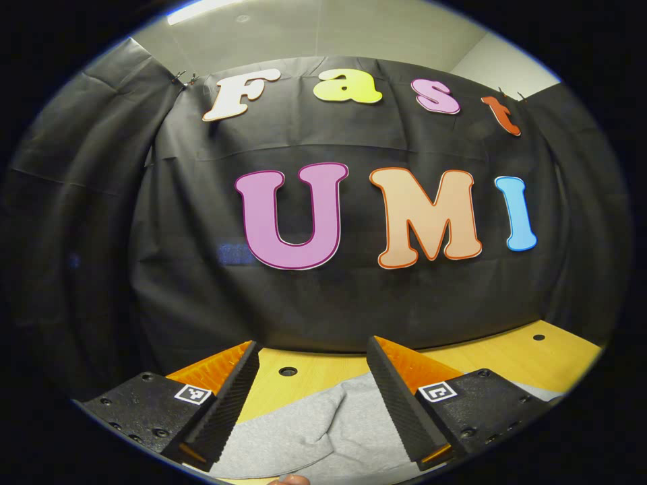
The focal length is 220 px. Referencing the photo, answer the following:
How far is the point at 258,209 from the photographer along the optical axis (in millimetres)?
581

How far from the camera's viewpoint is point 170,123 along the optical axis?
573mm

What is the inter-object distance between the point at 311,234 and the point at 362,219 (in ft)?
0.48

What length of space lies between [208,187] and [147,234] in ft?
0.91

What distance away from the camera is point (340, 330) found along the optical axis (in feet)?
1.90

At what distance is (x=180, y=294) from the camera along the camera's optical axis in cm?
55.1

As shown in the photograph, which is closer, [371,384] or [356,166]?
[371,384]

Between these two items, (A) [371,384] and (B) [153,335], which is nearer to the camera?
(A) [371,384]

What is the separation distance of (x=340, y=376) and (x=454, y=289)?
419mm

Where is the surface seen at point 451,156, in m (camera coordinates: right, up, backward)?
(0.424, 0.320, -0.567)

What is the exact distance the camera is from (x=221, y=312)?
1.927 ft

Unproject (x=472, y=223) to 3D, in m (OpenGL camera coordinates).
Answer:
(0.451, 0.067, -0.536)

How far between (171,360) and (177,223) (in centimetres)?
55.0

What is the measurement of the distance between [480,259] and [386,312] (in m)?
0.35

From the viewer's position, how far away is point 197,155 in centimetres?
58.9

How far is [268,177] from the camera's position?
581 mm

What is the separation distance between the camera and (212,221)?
581 millimetres

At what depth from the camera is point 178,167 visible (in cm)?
57.0

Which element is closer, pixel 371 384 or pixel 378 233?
pixel 371 384

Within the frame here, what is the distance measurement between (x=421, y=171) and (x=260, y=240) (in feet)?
1.72

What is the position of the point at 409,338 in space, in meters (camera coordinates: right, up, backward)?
(0.261, -0.324, -0.551)
